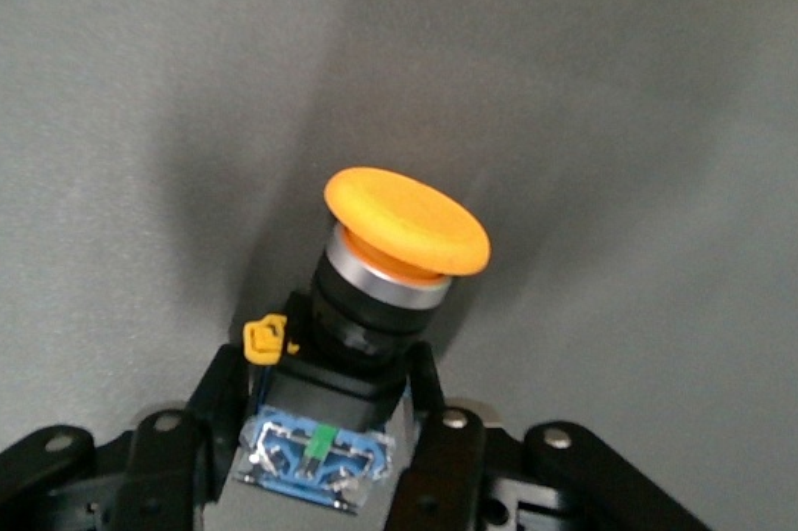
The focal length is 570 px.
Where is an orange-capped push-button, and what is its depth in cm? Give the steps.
Position in the image: (407, 227)
Endpoints: (325, 189), (482, 267)
Size in the image = √((482 − 325)² + (267 − 189)²) = 175 px
Physical size ≈ 3.9 cm
Depth = focal length × physical size / size in the image = 570 × 3.9 / 175 = 12.7 cm
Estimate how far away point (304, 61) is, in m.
0.136
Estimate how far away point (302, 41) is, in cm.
13.4
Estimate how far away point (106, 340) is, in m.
0.153
